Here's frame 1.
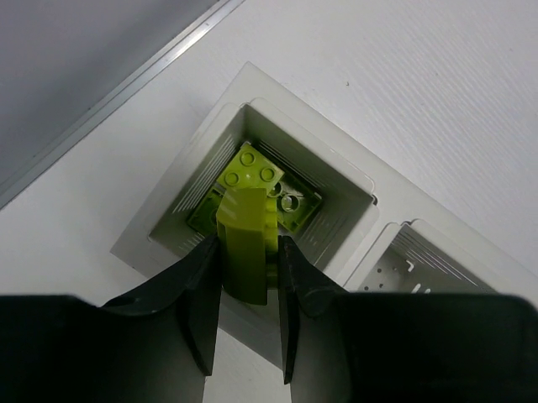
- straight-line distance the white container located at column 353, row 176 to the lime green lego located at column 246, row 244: 6.1 cm
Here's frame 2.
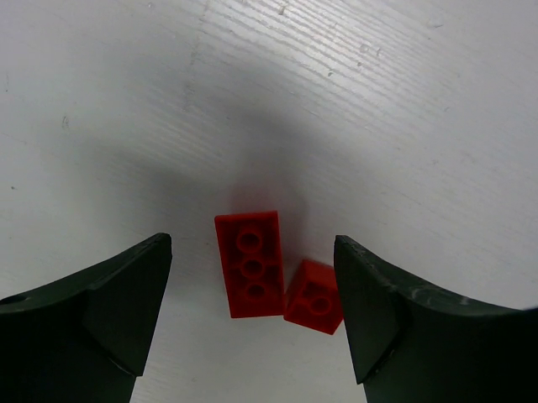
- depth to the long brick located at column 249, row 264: 17.9 cm
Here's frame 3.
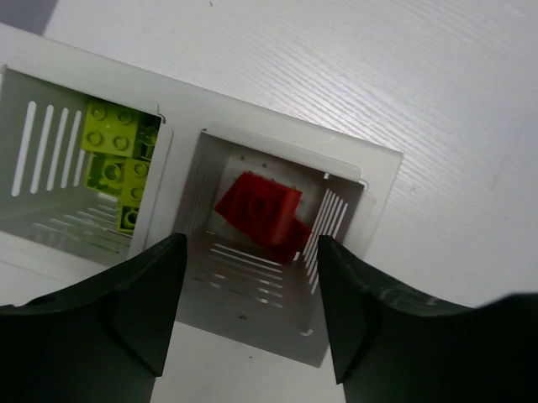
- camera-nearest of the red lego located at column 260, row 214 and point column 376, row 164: point column 376, row 164
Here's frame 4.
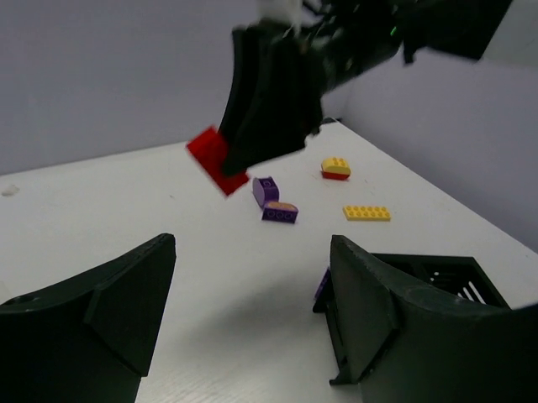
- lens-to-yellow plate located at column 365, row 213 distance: 66.5 cm
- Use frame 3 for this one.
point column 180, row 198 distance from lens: 14.6 cm
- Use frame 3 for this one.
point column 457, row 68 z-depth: 24.9 cm
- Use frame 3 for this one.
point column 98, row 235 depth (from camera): 18.7 cm
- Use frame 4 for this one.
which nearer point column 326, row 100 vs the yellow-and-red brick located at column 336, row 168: the yellow-and-red brick located at column 336, row 168
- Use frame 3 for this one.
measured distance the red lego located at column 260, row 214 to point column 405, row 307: 14.5 cm
